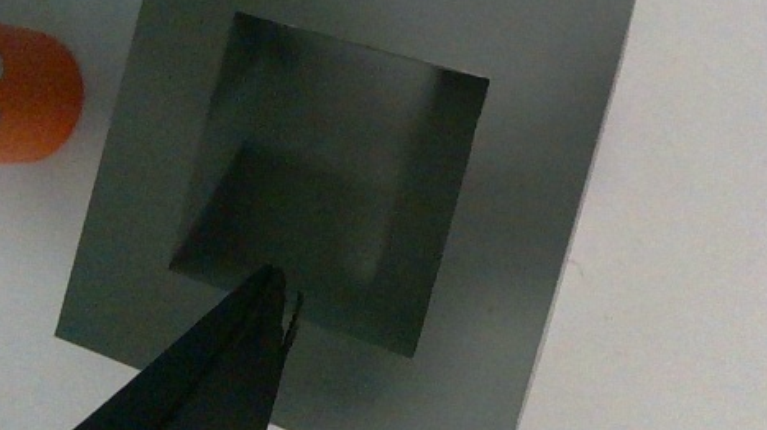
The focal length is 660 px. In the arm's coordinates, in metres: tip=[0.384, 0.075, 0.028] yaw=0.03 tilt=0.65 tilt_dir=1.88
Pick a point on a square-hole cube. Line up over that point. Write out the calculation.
Square-hole cube: at (357, 199)
Spot straight below the gripper: (528, 264)
Gap right in the image ≈ -0.037 m
Gap up in the image ≈ 0.010 m
Image right, in the arm's axes = (cos(yaw), sin(yaw)) = (cos(0.03), sin(0.03)) = (1.000, 0.030)
Image up, in the arm's axes = (-sin(yaw), cos(yaw)) = (-0.030, 1.000)
Move = gap right × image right + gap up × image up = -0.037 × (1.000, 0.030) + 0.010 × (-0.030, 1.000) = (-0.037, 0.009) m
New position = tip + move = (0.384, 0.075) + (-0.037, 0.009) = (0.347, 0.084) m
Length of the move = √((-0.037)² + 0.009²) = 0.038 m
Lined up before the move (within 0.02 m)? 0.038 ≥ 0.02, so no
